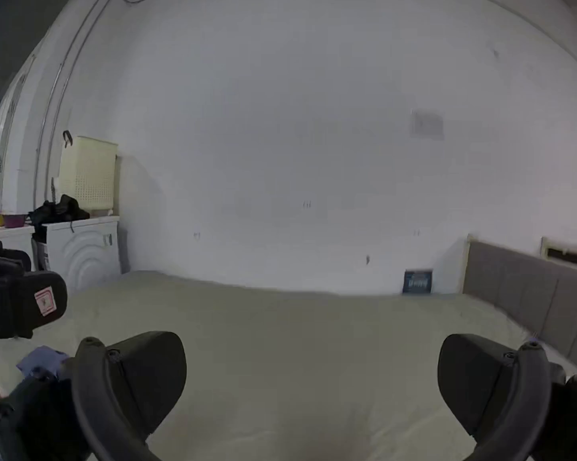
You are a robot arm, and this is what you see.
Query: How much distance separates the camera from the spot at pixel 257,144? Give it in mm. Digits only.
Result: 1194
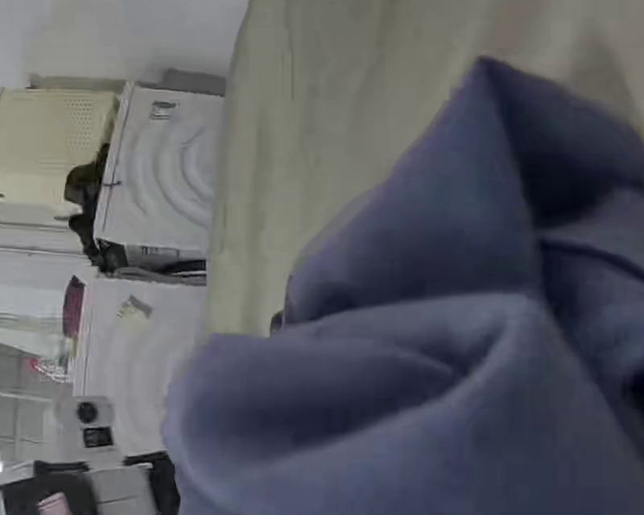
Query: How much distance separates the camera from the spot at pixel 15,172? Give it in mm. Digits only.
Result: 1270
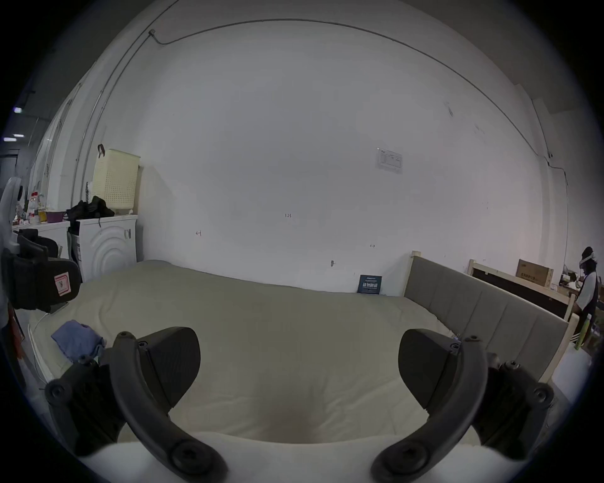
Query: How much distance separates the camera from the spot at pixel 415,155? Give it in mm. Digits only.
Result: 1128
